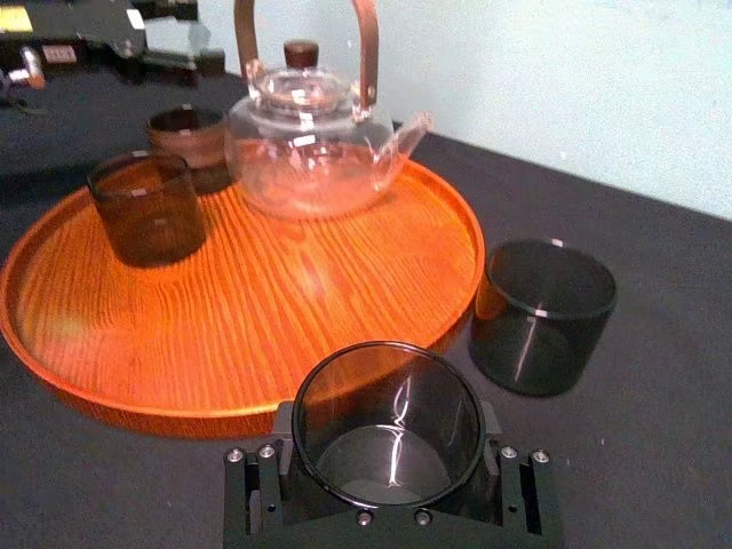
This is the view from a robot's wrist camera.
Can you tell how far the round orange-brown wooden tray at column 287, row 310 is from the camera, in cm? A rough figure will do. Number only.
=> 29
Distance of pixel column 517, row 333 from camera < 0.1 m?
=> no
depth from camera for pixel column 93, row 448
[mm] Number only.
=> 214
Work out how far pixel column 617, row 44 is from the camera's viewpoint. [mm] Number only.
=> 385
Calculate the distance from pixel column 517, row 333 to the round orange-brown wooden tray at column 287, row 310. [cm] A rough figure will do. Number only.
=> 14
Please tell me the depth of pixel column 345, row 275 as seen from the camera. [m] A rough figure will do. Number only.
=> 0.31
